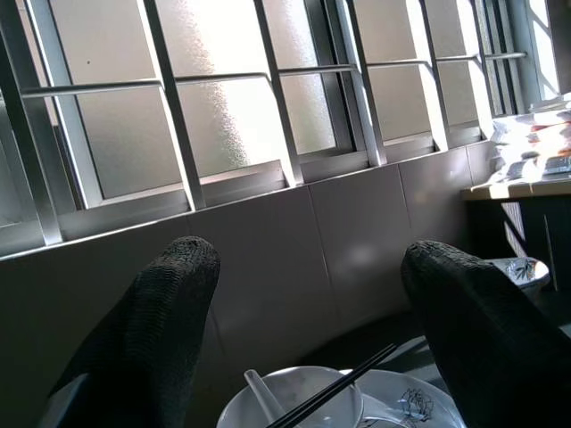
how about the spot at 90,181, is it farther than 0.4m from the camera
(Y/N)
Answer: Y.
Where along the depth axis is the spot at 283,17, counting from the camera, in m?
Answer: Roughly 0.69m from the viewpoint.
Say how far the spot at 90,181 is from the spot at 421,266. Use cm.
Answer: Best guess: 58cm.
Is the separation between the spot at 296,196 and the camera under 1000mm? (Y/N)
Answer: Y.
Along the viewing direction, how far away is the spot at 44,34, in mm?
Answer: 543mm or so.
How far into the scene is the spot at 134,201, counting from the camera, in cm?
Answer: 53cm or so.
